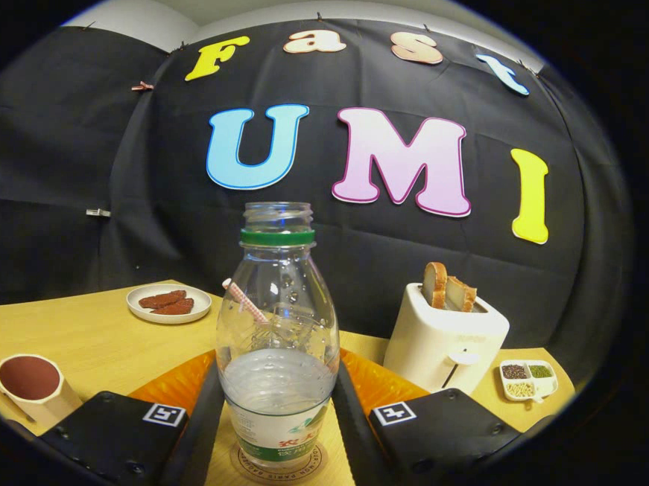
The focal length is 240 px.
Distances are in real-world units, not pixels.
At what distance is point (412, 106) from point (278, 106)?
15.56 inches

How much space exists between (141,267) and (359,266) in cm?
79.5

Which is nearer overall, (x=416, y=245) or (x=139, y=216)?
(x=416, y=245)

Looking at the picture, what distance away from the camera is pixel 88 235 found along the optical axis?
63.6cm

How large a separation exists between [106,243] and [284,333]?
3.517 ft

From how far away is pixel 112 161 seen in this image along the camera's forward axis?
2.290 feet

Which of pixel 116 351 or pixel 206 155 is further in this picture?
pixel 206 155

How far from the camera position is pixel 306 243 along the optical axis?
99 millimetres

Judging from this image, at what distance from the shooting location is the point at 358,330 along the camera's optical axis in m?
0.599

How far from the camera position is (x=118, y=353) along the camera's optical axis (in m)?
0.232

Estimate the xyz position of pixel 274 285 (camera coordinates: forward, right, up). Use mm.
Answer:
(93, -19, -19)

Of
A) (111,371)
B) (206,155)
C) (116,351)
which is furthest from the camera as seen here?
(206,155)

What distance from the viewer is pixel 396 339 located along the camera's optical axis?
353 millimetres

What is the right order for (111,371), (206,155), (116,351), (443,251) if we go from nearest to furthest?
(111,371), (116,351), (443,251), (206,155)

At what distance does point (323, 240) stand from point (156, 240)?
0.601 metres

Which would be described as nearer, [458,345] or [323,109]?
[458,345]

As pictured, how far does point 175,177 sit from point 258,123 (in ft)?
1.180

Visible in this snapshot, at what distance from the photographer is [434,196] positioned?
559 millimetres

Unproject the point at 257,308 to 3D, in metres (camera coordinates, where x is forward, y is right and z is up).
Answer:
(0.090, -0.026, -0.030)

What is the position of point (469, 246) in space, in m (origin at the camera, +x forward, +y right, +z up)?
(0.545, 0.372, -0.007)

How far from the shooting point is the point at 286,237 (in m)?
0.093

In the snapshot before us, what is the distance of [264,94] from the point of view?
63.1 centimetres

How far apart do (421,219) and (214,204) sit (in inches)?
22.85
